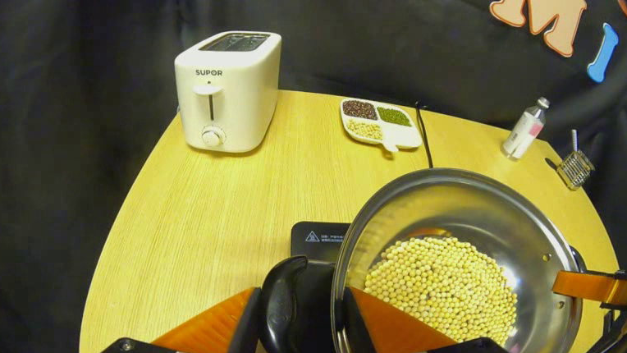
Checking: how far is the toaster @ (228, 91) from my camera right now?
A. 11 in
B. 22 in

A. 11 in

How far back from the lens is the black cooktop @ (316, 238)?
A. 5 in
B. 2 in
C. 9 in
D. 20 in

C. 9 in

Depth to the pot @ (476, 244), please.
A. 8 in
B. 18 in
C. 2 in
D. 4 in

A. 8 in

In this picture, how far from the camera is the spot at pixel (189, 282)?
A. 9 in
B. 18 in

A. 9 in

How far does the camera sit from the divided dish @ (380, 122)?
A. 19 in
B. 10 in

A. 19 in

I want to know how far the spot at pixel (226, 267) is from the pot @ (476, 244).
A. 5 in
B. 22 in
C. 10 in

C. 10 in

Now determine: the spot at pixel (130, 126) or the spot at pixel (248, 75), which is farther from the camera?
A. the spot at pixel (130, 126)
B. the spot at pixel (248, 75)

A. the spot at pixel (130, 126)

